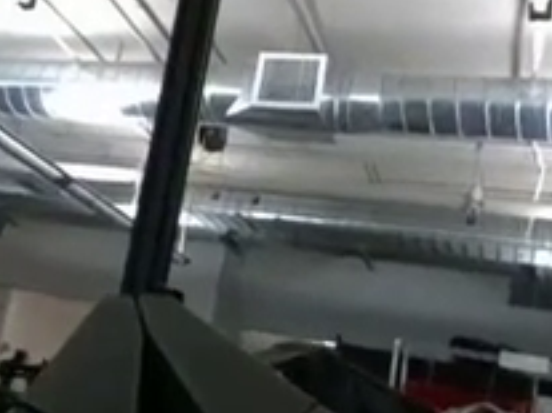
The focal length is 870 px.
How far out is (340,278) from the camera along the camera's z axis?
475.6 centimetres

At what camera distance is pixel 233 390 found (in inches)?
3.09

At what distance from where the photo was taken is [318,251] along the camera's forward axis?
482.7 cm

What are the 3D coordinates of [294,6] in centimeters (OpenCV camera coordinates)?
(6.1, -80.1, 356.4)

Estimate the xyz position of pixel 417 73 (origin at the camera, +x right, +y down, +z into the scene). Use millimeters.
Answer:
(569, -569, 3918)

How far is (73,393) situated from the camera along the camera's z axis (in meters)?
0.074

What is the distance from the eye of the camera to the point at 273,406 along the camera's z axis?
0.075 metres

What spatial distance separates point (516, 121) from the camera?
3.830 m

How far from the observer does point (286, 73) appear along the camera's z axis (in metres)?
3.858

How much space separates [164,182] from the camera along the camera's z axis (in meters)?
0.837

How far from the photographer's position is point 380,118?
155.04 inches
